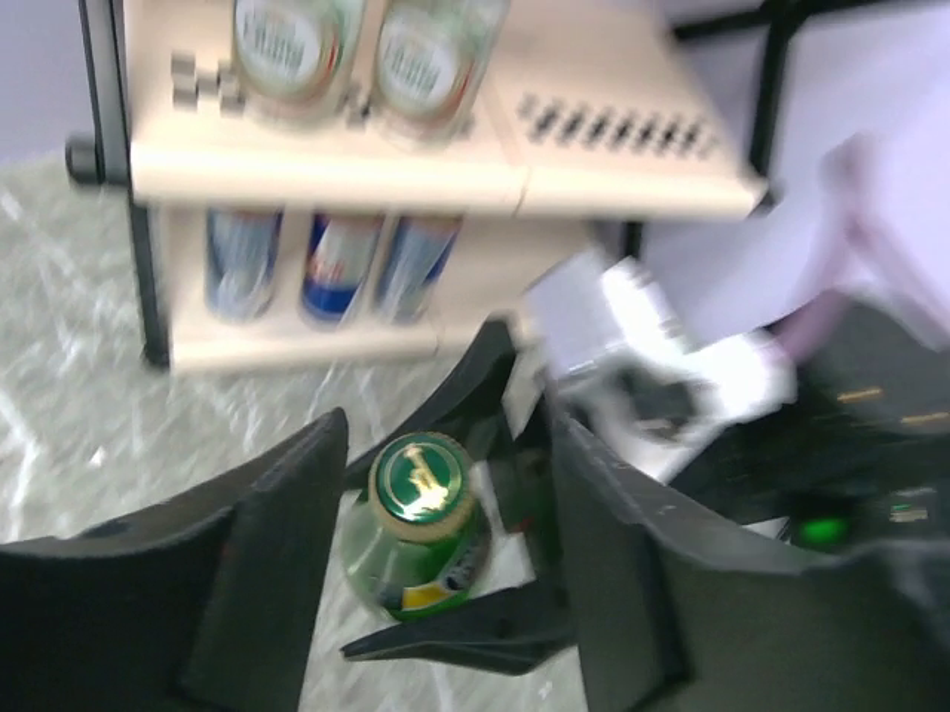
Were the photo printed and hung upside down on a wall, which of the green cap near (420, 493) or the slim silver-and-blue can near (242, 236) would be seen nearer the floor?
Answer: The slim silver-and-blue can.
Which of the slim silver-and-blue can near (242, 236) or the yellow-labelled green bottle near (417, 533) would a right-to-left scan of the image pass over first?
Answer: The yellow-labelled green bottle.
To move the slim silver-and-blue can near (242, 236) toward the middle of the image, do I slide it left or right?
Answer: Right.
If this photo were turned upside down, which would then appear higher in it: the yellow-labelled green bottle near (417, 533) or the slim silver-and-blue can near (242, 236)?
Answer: The yellow-labelled green bottle.
